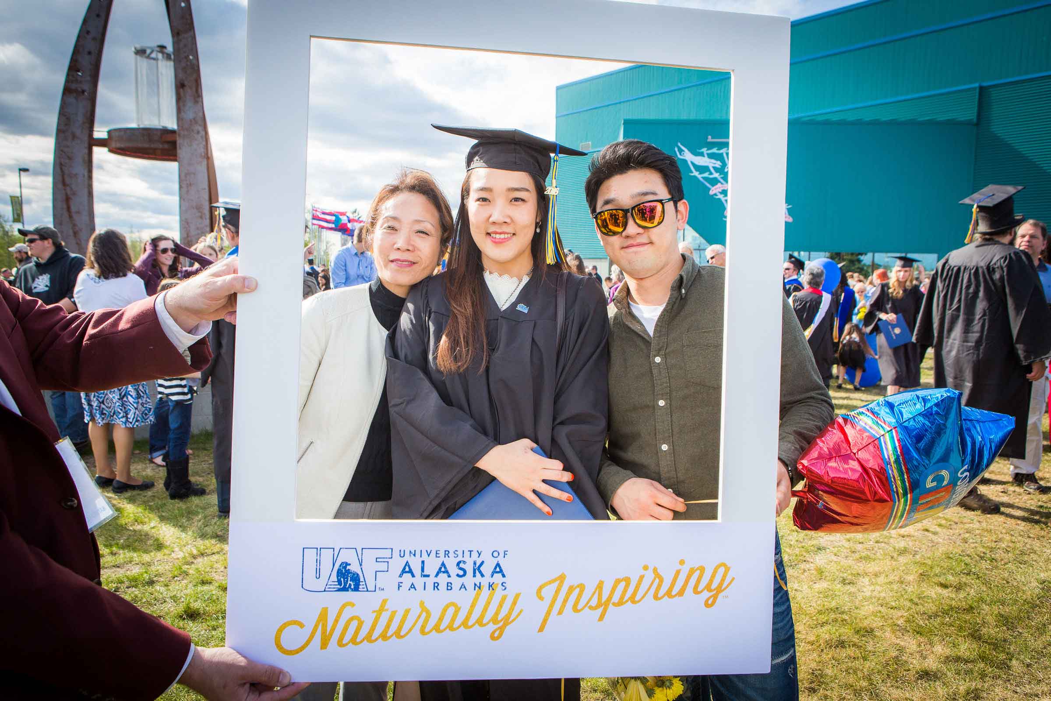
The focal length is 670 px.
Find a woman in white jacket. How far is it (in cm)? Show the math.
Location: (361, 356)
Opposite edges: (321, 517), (412, 170)
Size in pixels = √((412 − 321)² + (517 − 170)²) = 359 px
True size ≈ 69.9 cm
Distance = focal length × true size ÷ size in pixels = 670 × 69.9 ÷ 359 = 130.5 cm
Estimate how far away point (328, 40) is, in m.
1.07
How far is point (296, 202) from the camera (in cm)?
105.9
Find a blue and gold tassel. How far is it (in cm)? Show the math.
Location: (552, 212)
Opposite edges: (553, 264), (555, 144)
Size in pixels = √((555 − 553)² + (264 − 144)²) = 120 px
True size ≈ 23.2 cm
Distance = focal length × true size ÷ size in pixels = 670 × 23.2 ÷ 120 = 129.5 cm
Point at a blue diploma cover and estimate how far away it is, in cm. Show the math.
Location: (520, 506)
Opposite edges: (449, 517), (582, 504)
Size in pixels = √((582 − 449)² + (517 − 504)²) = 134 px
True size ≈ 23.6 cm
Distance = focal length × true size ÷ size in pixels = 670 × 23.6 ÷ 134 = 118.0 cm
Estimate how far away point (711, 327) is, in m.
1.31
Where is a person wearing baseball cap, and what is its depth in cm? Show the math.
Location: (55, 291)
Opposite edges: (42, 224), (78, 449)
Size in pixels = √((78 − 42)² + (449 − 224)²) = 228 px
True size ≈ 143.8 cm
Distance = focal length × true size ÷ size in pixels = 670 × 143.8 ÷ 228 = 422.6 cm
